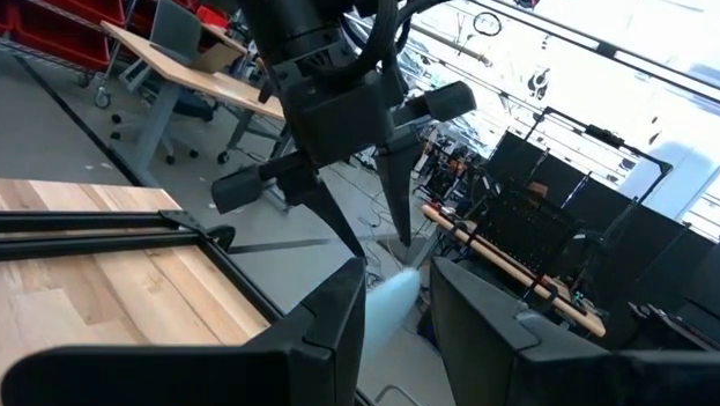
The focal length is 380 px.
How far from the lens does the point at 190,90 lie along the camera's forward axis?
2837mm

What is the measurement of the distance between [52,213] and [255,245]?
1954mm

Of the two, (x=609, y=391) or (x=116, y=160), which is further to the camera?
(x=116, y=160)

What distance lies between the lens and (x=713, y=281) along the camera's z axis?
2.057 meters

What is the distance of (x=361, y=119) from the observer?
0.211 metres

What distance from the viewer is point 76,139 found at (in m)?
2.355

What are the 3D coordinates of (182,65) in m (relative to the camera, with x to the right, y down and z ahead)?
(-1.051, -0.813, 2.189)

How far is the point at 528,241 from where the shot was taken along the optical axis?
2202 mm

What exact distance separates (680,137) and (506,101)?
1802mm

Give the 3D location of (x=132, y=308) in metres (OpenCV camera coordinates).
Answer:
(-0.287, 0.133, 0.463)

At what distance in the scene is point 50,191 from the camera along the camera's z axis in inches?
22.41

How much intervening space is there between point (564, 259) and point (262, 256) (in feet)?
6.428

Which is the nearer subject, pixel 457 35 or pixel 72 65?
pixel 72 65

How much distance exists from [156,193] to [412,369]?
6.099 ft

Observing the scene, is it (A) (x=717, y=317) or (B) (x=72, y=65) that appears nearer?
(A) (x=717, y=317)

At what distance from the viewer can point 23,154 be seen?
6.416 feet

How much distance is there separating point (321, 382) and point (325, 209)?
20.3 cm

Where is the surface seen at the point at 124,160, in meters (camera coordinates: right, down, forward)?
(-1.532, -0.278, 2.399)

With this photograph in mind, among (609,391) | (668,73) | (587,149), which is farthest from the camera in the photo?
(587,149)

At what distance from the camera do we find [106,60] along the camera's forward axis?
9.648 feet

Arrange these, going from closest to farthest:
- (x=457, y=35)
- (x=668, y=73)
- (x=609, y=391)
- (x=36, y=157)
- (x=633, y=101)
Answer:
(x=609, y=391), (x=36, y=157), (x=668, y=73), (x=633, y=101), (x=457, y=35)

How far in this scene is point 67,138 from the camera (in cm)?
231.1

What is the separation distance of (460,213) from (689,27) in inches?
110.42
